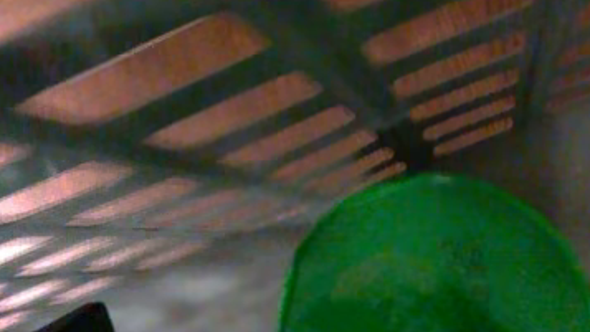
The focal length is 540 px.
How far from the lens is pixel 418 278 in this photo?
4.13 inches

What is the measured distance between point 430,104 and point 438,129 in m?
0.023

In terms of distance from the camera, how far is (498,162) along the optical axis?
179 mm

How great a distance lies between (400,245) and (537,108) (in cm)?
7.7

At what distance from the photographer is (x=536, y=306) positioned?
9.7cm

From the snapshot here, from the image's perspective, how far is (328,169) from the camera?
0.487ft

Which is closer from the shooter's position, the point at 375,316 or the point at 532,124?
the point at 375,316

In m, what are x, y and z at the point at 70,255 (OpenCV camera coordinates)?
(-0.060, 0.024, 0.158)

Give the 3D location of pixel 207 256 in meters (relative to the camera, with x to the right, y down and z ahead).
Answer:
(-0.031, 0.033, 0.209)

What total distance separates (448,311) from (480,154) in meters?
0.091

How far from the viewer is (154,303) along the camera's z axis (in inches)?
8.66

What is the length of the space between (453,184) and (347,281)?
0.029m

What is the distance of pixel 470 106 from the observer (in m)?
0.131

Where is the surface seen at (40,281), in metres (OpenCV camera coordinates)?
(-0.074, 0.034, 0.174)

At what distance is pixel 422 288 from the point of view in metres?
0.104

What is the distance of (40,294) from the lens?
19.0 cm

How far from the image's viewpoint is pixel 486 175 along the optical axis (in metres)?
0.181

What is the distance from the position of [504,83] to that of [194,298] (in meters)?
0.145

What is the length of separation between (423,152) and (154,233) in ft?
0.272
